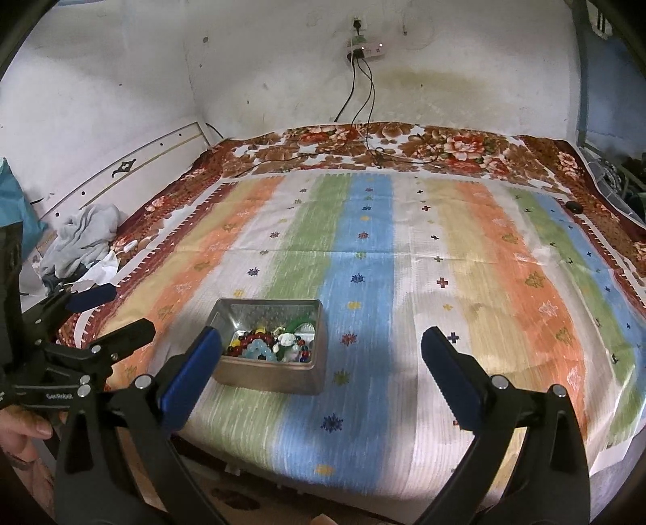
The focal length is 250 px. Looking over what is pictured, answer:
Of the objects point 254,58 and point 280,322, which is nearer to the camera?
point 280,322

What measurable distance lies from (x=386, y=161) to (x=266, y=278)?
0.650 metres

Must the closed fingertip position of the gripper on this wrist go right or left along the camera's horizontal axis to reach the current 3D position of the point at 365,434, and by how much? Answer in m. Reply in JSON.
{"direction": "right", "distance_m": 0.043}

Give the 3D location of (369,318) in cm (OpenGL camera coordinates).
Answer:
(6.5, -7.8, -33.5)

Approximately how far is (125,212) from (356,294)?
992mm

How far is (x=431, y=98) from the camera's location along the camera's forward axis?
0.867 metres

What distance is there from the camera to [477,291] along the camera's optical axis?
342 millimetres

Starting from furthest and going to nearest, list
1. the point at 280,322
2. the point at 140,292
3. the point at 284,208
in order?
the point at 284,208 > the point at 140,292 > the point at 280,322

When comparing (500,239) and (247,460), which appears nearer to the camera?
(247,460)

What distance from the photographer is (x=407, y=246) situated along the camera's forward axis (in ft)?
1.466

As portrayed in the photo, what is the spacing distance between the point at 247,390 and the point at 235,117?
4.489ft

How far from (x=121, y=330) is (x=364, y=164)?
838 millimetres

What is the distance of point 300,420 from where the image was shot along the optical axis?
233mm

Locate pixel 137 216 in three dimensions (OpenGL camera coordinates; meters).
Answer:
(-0.714, 0.175, -0.746)

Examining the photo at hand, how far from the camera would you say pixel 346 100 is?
987 mm

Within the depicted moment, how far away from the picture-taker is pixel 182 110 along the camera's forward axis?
1.033 m

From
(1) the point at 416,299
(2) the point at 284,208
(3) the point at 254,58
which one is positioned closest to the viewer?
(1) the point at 416,299

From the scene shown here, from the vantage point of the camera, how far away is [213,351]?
0.323 feet

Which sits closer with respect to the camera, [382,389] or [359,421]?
[359,421]

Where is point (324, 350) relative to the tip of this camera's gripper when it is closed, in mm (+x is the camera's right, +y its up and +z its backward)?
(1, -69, -152)

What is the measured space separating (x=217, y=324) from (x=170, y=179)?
1036mm

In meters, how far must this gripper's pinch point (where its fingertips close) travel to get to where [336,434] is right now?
0.168

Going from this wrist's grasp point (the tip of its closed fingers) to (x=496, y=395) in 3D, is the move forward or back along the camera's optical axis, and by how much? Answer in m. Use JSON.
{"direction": "back", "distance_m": 0.071}

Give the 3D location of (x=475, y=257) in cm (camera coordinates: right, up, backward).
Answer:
(28.2, 0.8, -40.0)

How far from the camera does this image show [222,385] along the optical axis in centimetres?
27.5

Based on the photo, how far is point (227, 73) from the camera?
38.59 inches

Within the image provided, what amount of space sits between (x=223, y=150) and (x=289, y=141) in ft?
1.160
